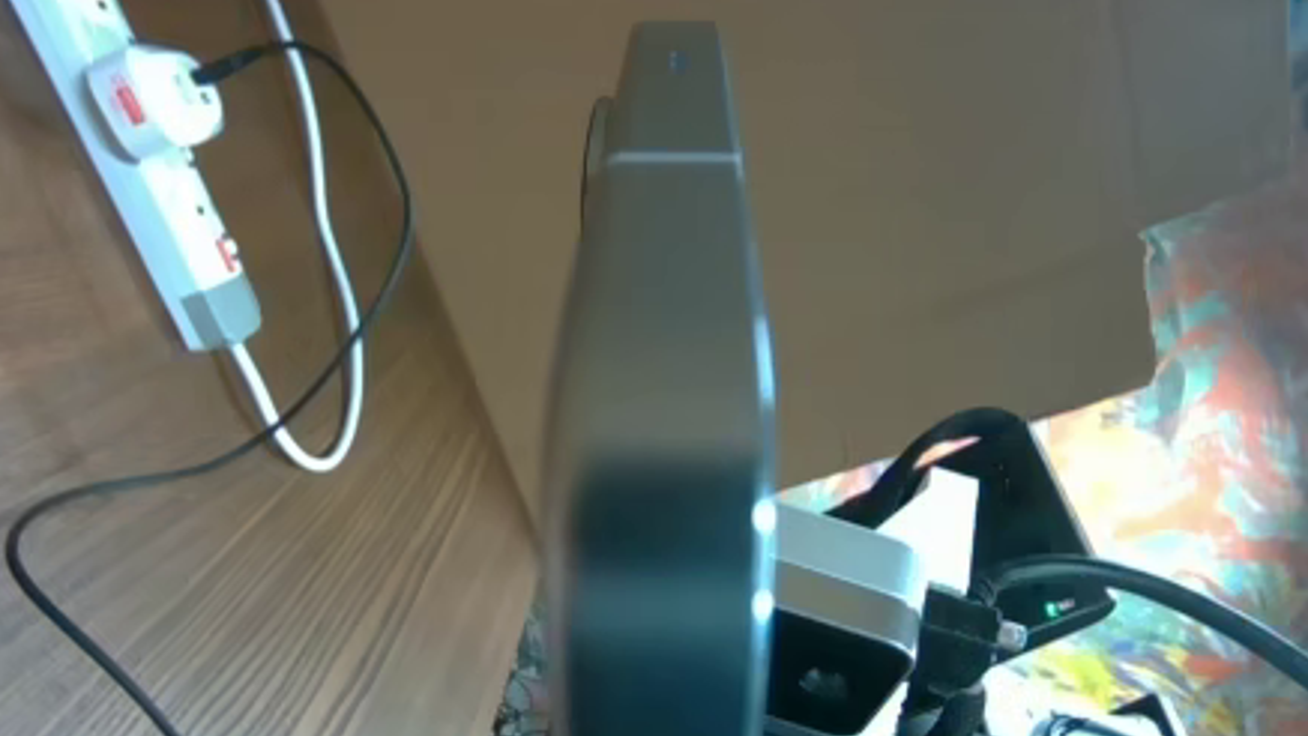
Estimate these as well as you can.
<question>Tapping the plug on its left edge sends it which way, away from the centre or toward the centre of the image?</question>
<answer>toward the centre</answer>
<question>To look directly at the socket, should a person sharing the camera's viewpoint turn right or left?</question>
<answer>left</answer>
